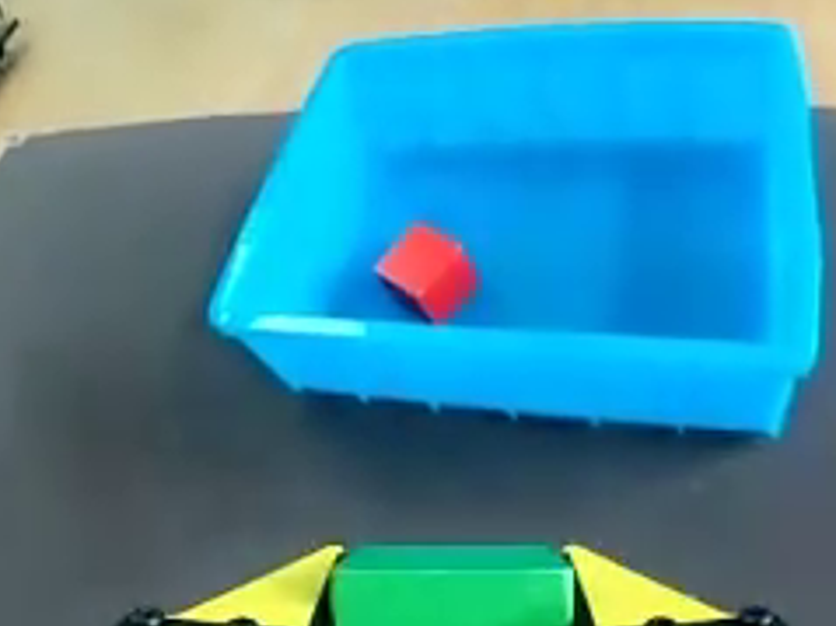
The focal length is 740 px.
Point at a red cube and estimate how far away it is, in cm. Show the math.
Position in the image: (428, 264)
Endpoints: (399, 240), (461, 302)
Size in pixels = √((461 - 399)² + (302 - 240)²) = 88 px
Physical size ≈ 3.9 cm
Depth = focal length · physical size / size in pixels = 740 · 3.9 / 88 = 32.8 cm
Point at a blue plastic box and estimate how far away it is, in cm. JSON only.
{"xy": [613, 169], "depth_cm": 36.2}
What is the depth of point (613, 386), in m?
0.255
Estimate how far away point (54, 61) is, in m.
2.305
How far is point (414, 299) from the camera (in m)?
0.319
